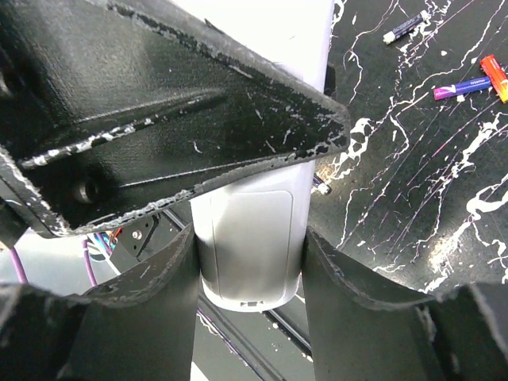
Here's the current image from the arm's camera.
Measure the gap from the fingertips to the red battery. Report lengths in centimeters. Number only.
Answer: 27.3
